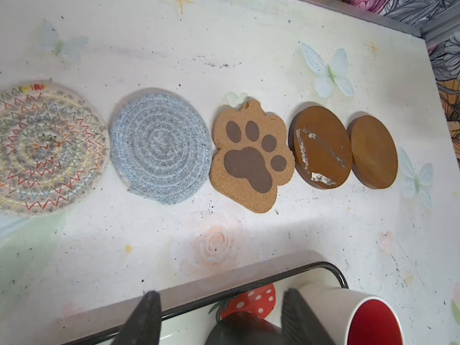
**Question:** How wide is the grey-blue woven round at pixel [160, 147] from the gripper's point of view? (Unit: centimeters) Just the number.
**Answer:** 10.3

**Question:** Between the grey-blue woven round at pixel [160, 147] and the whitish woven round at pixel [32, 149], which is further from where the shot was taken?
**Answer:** grey-blue woven round

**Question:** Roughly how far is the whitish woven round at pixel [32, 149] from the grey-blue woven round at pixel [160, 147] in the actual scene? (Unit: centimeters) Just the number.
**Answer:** 10.6

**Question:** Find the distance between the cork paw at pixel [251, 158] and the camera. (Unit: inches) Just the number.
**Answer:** 12.8

